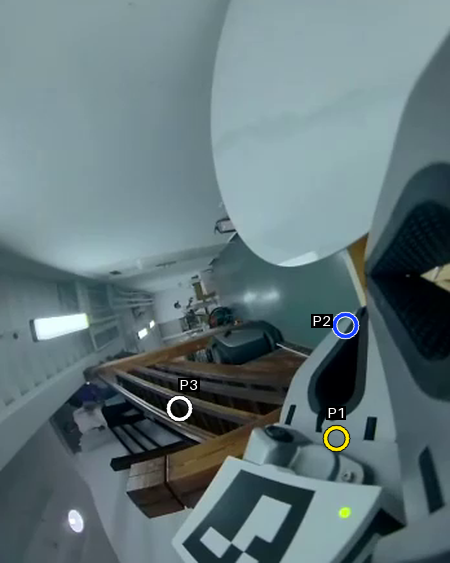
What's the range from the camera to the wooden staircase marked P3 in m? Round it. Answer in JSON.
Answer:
{"estimate_m": 2.1}
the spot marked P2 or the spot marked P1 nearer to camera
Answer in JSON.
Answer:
{"estimate": "spot marked P1"}
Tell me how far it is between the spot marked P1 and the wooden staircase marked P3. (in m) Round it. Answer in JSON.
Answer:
{"estimate_m": 2.5}
